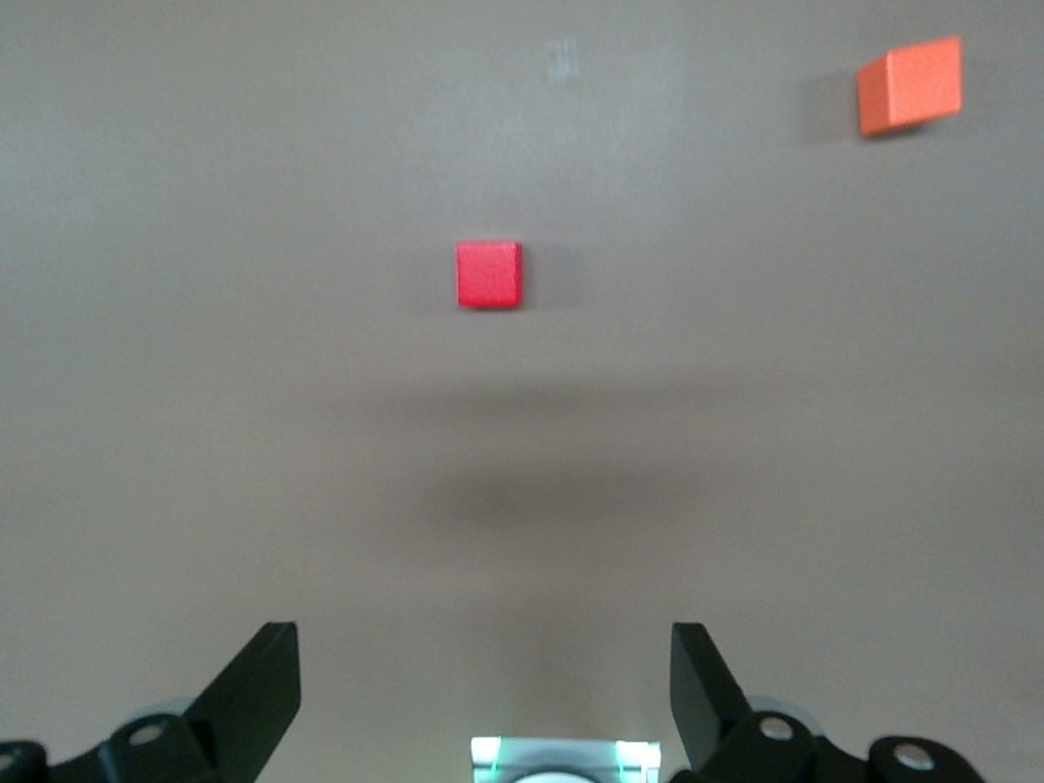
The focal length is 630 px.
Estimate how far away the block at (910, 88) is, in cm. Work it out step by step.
Real size: about 5.4 cm
Endpoints: (901, 47), (919, 123)
Size in the image = sqrt((919 - 901)^2 + (123 - 47)^2) = 78 px
Depth = focal length * real size / size in the image = 630 * 5.4 / 78 = 43.6 cm
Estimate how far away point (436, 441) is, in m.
0.574
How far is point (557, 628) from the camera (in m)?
0.611
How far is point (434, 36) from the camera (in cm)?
49.6
